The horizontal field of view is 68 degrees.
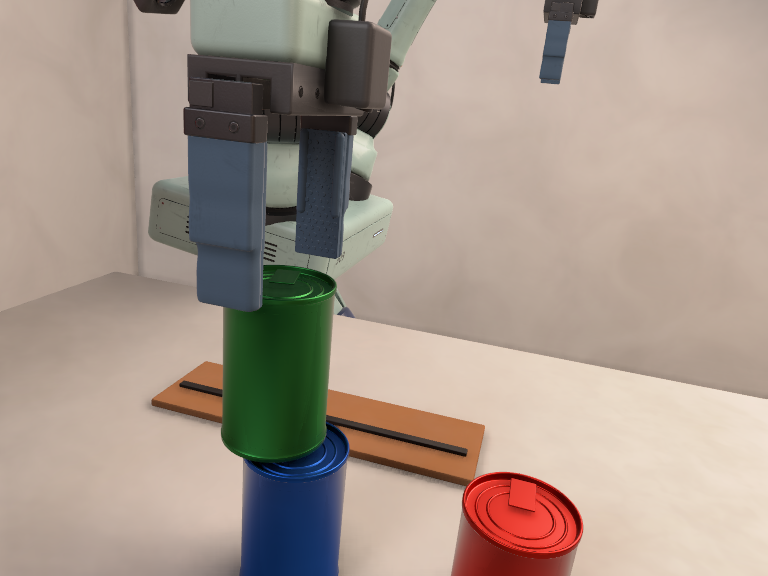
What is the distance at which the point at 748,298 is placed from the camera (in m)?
2.221

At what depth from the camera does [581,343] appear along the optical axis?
2.452 meters

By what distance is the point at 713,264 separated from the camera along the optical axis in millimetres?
2222

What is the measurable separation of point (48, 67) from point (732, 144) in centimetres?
265.9

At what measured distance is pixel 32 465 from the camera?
0.430 m

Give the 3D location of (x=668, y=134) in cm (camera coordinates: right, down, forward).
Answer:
(107.8, -58.2, 214.0)

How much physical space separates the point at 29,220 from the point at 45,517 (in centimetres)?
230.4

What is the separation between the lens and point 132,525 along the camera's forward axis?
0.382m

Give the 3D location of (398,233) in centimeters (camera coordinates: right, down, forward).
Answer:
(6.5, -24.5, 254.2)

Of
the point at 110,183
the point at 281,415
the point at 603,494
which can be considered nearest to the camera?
the point at 281,415

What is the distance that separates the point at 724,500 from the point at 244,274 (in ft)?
1.483

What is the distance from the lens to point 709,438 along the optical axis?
565mm

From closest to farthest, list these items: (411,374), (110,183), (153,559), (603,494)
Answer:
(153,559) < (603,494) < (411,374) < (110,183)

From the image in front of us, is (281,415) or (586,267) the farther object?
(586,267)

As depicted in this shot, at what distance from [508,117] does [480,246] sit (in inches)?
21.42

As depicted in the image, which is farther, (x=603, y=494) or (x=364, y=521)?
(x=603, y=494)

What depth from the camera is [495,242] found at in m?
2.433

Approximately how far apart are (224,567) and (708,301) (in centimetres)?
237.1

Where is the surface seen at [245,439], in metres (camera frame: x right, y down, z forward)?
(-0.075, 0.082, 0.306)

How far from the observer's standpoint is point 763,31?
6.470ft

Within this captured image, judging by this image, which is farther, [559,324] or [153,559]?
[559,324]

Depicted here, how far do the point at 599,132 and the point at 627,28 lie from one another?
14.76 inches

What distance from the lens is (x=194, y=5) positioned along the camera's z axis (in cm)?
22.7
